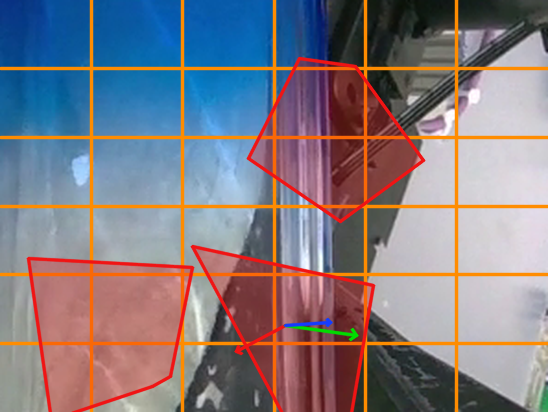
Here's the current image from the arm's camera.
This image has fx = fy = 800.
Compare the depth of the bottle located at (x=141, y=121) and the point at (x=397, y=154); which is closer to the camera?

the bottle located at (x=141, y=121)

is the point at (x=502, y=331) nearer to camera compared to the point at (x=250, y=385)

no

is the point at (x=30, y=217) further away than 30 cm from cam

no

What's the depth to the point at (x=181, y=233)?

11.8 cm

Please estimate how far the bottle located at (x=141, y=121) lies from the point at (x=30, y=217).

2.2 cm

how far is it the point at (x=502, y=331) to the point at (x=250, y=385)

56.2 cm

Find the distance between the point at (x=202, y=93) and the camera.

12.0 cm

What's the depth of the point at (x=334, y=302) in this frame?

12.9 cm

